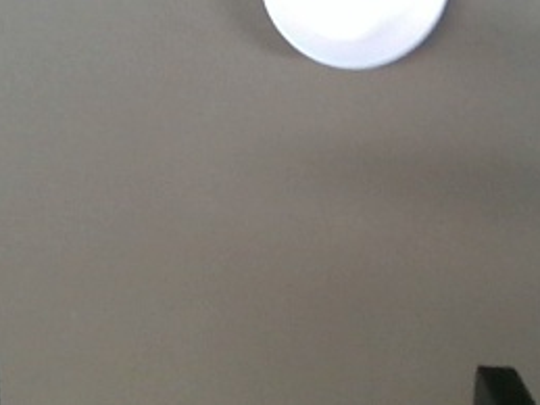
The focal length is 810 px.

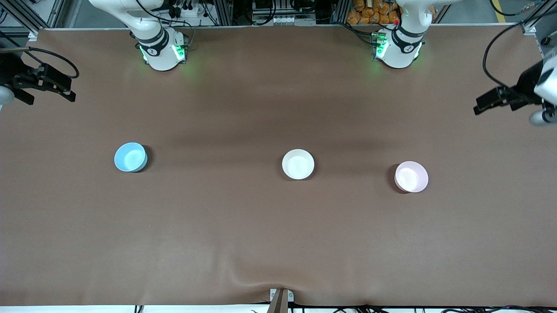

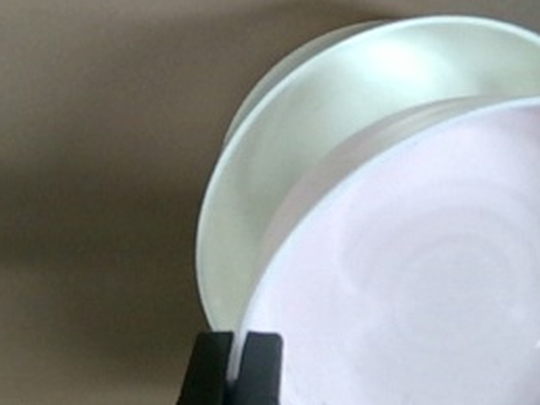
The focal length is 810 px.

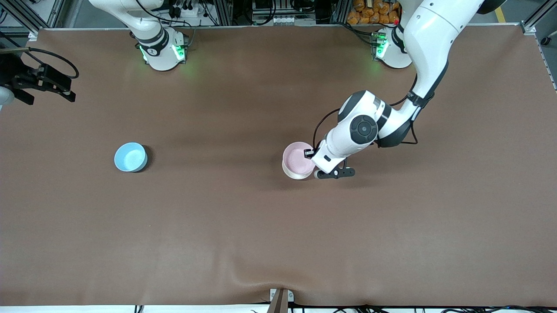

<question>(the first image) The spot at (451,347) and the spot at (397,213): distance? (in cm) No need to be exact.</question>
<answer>12</answer>
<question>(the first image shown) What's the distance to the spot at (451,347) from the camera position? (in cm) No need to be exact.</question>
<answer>63</answer>
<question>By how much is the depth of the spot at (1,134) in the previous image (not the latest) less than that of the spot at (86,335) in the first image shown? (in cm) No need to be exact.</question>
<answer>42</answer>
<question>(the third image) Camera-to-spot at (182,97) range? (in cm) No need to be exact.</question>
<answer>22</answer>
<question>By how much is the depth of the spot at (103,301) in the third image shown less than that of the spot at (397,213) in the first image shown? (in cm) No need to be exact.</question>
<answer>35</answer>
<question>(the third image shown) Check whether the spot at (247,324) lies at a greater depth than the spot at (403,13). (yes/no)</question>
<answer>No</answer>
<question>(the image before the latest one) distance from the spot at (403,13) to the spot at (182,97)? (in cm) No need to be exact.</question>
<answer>7</answer>
